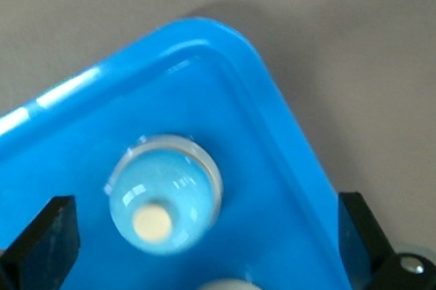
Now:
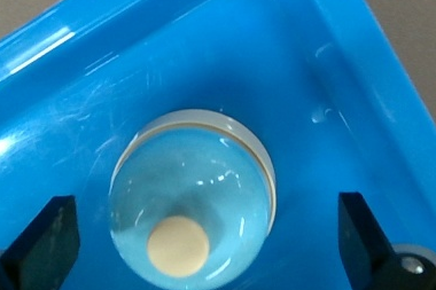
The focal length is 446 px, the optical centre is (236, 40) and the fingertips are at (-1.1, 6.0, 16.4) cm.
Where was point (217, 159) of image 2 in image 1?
[181, 170]
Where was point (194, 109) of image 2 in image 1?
[170, 134]
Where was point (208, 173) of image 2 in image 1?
[174, 179]
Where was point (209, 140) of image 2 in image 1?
[177, 158]
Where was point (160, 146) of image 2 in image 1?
[145, 160]
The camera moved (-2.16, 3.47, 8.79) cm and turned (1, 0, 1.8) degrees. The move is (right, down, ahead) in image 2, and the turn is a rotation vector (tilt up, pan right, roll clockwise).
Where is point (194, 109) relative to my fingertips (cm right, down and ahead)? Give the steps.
Same point in image 1: (170, 134)
Lens distortion: small
Without the rotation = (170, 134) rotated by (-1, 0, -1.8) degrees = (173, 144)
Shift in y = 144 − 109 = 35 px
Pixels from centre = 144 − 40 = 104 px
Depth = (focal length × move down − pixels from centre × move ahead) ÷ shift = (446 × 3.47 − 104 × 8.79) ÷ 35 = (1547.62 − 914.16) ÷ 35 = 633.46 ÷ 35 = 18.1 cm
Right of the camera = (x − centre x) × depth ÷ focal length = (194 − 236) × 18.1 ÷ 446 = -1.7 cm
Down from the camera = (y − centre y) × depth ÷ focal length = (109 − 40) × 18.1 ÷ 446 = 2.8 cm
Offset = (right, down, depth) − fingertips = (-1.7, 2.8, 18.1) − (-1.1, 6.0, 16.4) = (-0.6, -3.2, 1.7) cm
Is that point where the fingertips would close? no
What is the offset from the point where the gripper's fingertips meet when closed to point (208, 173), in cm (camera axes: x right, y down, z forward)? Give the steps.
Same point in image 1: (174, 179)
Lens distortion: small
Without the rotation = (174, 179) rotated by (-1, 0, -1.8) degrees = (178, 189)
Shift in x = 178 − 208 = -30 px
Pixels from centre = 178 − 236 = -58 px
Depth = (focal length × move right − pixels from centre × move ahead) ÷ shift = (446 × (-2.16) − (-58) × 8.79) ÷ (-30) = (-963.36 − (-509.82)) ÷ (-30) = -453.54 ÷ (-30) = 15.1 cm
Right of the camera = (x − centre x) × depth ÷ focal length = (208 − 236) × 15.1 ÷ 446 = -0.9 cm
Down from the camera = (y − centre y) × depth ÷ focal length = (173 − 40) × 15.1 ÷ 446 = 4.5 cm
Offset = (right, down, depth) − fingertips = (-0.9, 4.5, 15.1) − (-1.1, 6.0, 16.4) = (0.2, -1.5, -1.3) cm
Is that point where the fingertips would close? maybe
